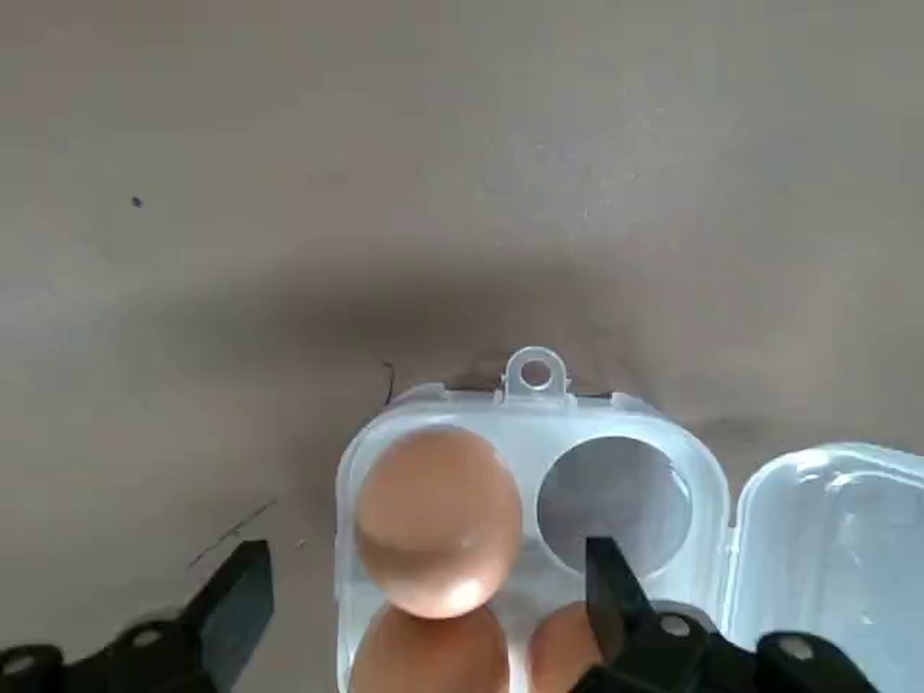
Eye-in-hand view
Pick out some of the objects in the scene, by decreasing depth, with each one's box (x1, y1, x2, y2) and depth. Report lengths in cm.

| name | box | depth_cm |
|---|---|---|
| brown egg | [527, 601, 602, 693] | 14.4 |
| brown egg | [349, 606, 510, 693] | 14.0 |
| clear plastic egg carton | [335, 346, 924, 693] | 13.7 |
| brown egg | [355, 426, 521, 618] | 12.9 |

